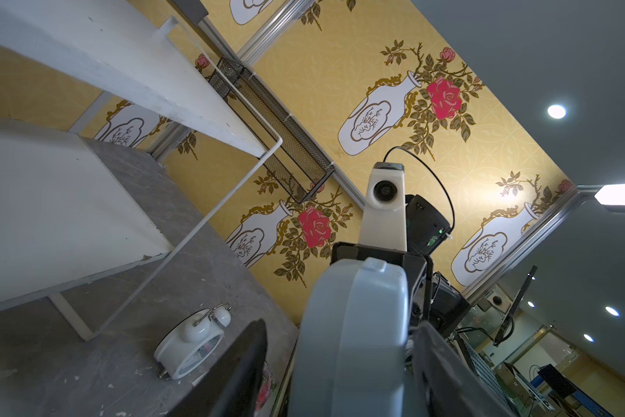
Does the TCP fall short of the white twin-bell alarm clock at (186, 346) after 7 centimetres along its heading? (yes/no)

yes

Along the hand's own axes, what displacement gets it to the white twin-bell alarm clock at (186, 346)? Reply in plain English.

Measured from the fingertips in the gripper's own frame, the white twin-bell alarm clock at (186, 346) lies 210 millimetres left, 230 millimetres down and 144 millimetres forward.

